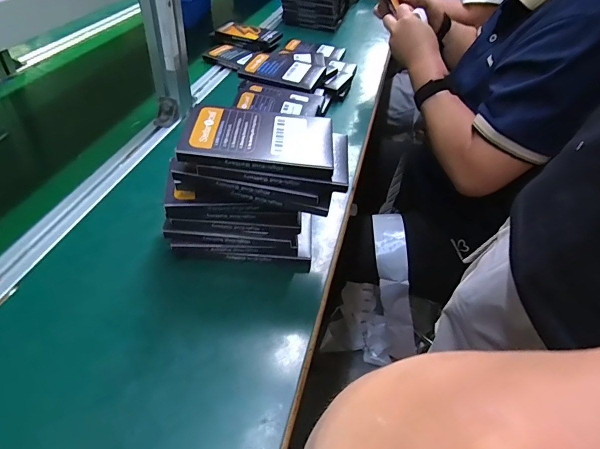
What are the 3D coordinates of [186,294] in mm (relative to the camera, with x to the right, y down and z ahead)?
(-115, 72, 396)

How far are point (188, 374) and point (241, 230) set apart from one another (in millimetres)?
147

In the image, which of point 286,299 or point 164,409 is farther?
point 286,299

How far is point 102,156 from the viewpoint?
58.1 cm

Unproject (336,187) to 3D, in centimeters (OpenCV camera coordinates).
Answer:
(3.3, -3.3, 34.9)

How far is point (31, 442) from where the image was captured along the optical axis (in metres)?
0.291

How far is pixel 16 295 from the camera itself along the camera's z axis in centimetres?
38.5

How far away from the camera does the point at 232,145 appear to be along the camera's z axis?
336 mm

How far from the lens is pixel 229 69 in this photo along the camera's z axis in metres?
0.794

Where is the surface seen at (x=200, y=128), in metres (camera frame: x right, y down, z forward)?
(-0.089, -0.086, 0.348)

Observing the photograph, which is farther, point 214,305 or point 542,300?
point 214,305

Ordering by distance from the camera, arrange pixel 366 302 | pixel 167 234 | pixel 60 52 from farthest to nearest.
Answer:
pixel 366 302
pixel 60 52
pixel 167 234

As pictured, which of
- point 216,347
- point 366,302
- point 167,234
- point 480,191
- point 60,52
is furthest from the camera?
point 366,302

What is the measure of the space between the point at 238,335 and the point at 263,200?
0.135m

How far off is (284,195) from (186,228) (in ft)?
0.391

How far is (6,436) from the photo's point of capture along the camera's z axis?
292mm

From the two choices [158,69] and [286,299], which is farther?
[158,69]

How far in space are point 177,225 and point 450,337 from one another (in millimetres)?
357

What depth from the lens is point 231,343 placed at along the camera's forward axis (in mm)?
374

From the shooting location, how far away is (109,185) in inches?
20.38

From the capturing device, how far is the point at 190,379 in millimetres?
341

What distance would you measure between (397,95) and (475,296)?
0.987 meters

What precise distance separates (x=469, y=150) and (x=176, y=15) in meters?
0.472
